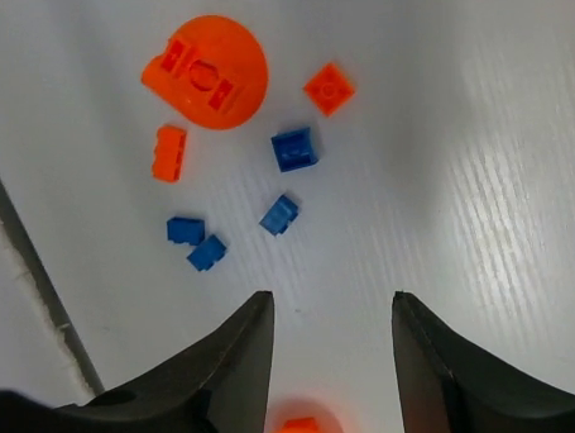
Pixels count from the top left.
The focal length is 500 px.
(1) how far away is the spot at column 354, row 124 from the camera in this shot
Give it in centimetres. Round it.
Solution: 21
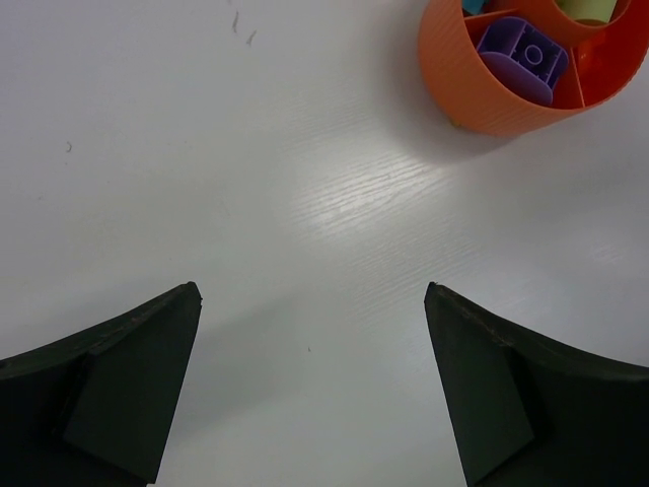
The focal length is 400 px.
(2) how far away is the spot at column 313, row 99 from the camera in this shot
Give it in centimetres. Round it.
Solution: 33
